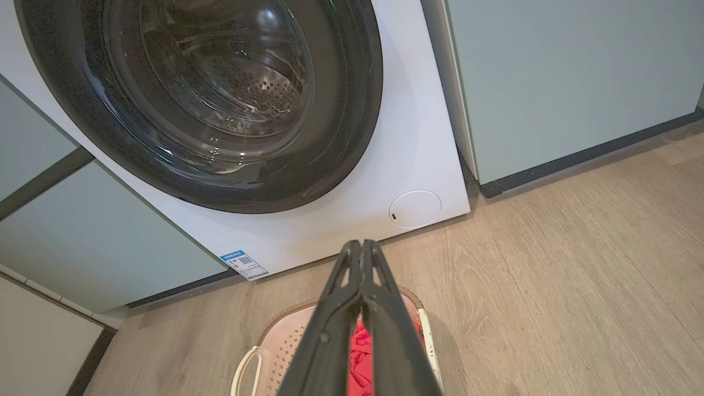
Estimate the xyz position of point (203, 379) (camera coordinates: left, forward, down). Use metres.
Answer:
(0.350, 0.671, 0.427)

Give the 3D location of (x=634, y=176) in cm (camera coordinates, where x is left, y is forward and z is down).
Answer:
(-57.5, 56.0, -4.3)

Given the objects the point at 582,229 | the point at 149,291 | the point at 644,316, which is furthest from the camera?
the point at 149,291

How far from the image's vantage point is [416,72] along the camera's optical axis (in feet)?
1.45

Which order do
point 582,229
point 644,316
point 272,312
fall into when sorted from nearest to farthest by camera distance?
point 644,316 → point 582,229 → point 272,312

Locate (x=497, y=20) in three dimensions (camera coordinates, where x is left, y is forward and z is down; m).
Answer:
(-0.209, 0.409, -0.256)

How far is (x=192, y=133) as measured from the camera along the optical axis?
20.43 inches

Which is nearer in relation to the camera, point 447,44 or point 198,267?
point 447,44

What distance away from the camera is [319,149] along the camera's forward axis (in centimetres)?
50.1

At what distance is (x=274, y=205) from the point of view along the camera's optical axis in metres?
0.56

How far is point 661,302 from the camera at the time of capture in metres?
0.40

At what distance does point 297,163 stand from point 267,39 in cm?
19.7

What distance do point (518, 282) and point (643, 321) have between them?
6.98 inches

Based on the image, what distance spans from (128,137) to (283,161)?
257 millimetres

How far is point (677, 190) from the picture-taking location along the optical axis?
499mm

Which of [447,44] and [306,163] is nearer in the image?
[447,44]

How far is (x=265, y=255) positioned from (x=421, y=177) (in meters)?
0.42

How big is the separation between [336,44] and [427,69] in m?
0.14

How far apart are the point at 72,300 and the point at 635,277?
1.41 meters

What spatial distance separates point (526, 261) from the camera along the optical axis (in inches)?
21.20

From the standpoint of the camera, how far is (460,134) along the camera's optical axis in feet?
1.77

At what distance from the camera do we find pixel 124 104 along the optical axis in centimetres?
46.1

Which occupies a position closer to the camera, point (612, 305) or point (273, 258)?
point (612, 305)
